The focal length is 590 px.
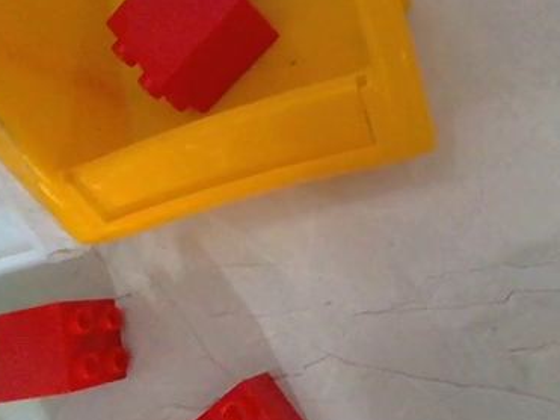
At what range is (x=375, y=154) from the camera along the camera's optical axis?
0.539 feet

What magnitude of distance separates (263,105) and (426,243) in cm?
6.9

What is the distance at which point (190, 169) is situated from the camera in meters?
0.18

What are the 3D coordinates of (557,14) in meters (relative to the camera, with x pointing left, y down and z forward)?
(-0.083, -0.058, 0.181)

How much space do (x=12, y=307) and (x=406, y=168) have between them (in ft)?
0.57

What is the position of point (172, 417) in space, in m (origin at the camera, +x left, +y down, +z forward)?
(0.040, 0.077, 0.216)

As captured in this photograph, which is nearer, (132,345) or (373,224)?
(373,224)

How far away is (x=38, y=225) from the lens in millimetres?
193

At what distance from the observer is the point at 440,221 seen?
187 millimetres

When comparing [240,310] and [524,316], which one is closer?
[524,316]

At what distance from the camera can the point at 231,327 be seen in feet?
0.69

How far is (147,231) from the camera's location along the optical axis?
22.8cm

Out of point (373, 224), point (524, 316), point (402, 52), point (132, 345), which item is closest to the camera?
point (402, 52)

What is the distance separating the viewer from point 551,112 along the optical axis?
179 mm

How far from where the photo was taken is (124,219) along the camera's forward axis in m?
0.19

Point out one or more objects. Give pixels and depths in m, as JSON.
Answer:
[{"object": "orange bin", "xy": [249, 148], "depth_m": 0.171}]

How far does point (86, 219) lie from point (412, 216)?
104mm

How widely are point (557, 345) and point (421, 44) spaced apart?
0.337 ft
